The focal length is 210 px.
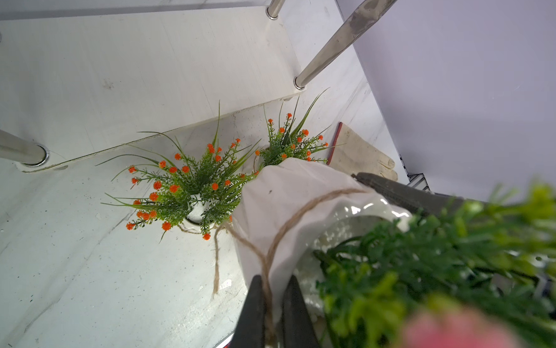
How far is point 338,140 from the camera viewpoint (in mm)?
587

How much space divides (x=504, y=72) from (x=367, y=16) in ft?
1.389

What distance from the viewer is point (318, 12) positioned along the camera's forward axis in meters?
0.627

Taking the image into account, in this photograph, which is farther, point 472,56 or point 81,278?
point 472,56

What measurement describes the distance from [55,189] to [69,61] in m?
0.186

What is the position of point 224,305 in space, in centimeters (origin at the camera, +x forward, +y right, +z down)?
(41.7, -10.4, 23.6)

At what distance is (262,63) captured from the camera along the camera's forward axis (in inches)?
17.61

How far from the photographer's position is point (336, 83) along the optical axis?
2.038 feet

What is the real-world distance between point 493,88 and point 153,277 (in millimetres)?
827

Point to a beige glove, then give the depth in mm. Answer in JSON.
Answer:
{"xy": [362, 154], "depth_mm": 613}

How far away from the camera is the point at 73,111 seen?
303mm

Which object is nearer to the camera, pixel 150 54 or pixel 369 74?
pixel 150 54

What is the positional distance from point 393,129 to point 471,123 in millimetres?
205

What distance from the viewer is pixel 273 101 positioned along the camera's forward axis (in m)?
0.452

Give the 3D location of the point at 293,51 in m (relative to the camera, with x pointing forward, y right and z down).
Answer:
(0.487, 0.037, -0.267)

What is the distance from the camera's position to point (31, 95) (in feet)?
0.937

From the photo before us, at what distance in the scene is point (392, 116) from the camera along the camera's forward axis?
719mm

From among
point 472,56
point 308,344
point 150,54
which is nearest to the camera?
point 308,344
